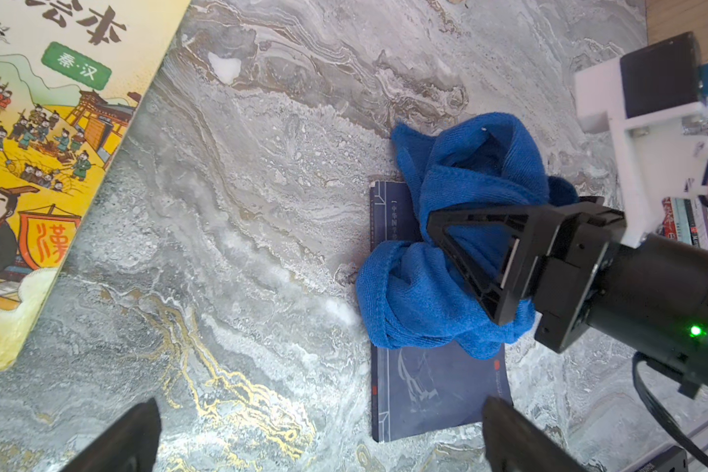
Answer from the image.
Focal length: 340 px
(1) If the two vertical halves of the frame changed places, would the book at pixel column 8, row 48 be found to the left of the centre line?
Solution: No
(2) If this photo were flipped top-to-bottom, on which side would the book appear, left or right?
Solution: Left
